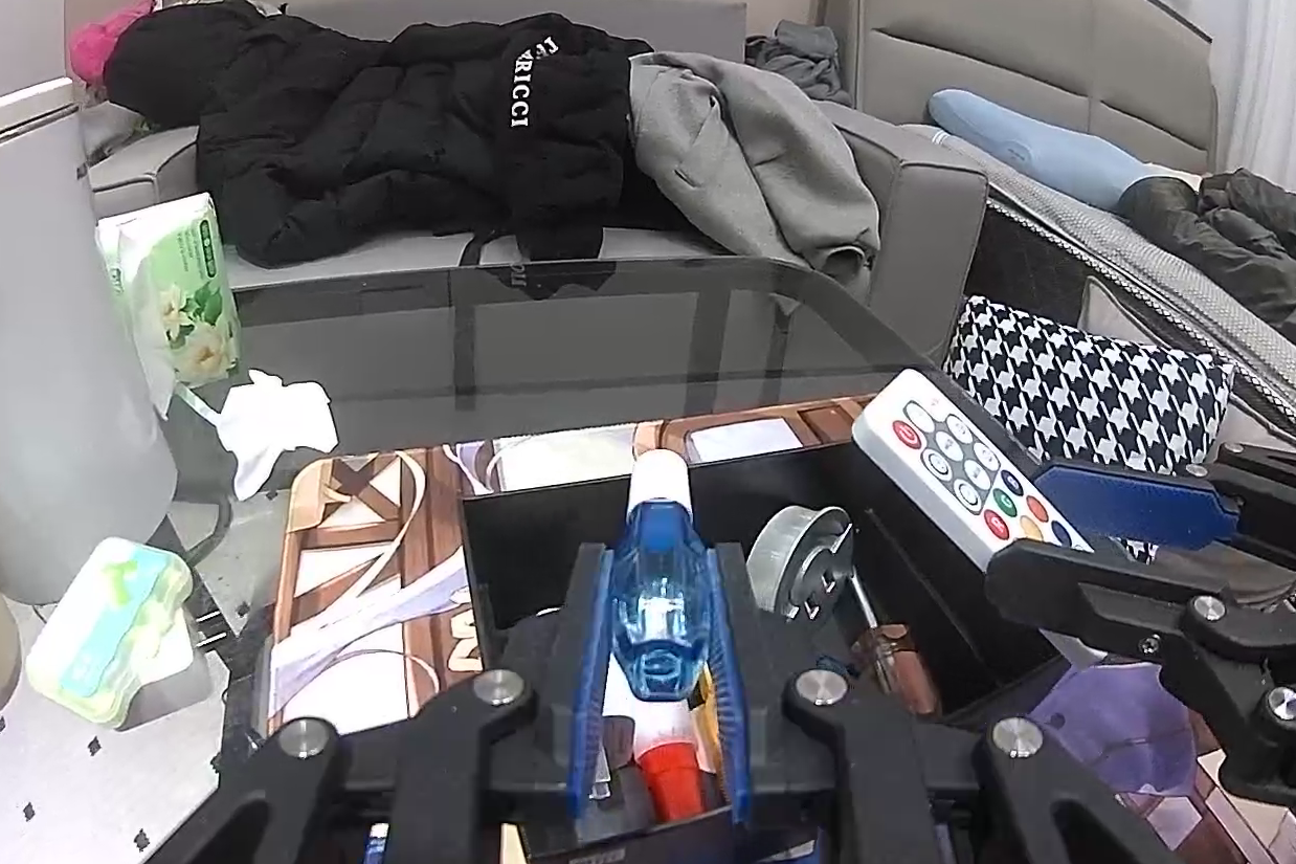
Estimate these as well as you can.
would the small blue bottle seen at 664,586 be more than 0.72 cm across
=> Yes.
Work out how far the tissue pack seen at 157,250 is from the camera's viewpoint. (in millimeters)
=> Close to 287 mm.
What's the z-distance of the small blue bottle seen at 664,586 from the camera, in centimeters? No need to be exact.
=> Somewhere near 11 cm.
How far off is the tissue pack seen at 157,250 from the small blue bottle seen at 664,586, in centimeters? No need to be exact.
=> Around 37 cm, point to point.
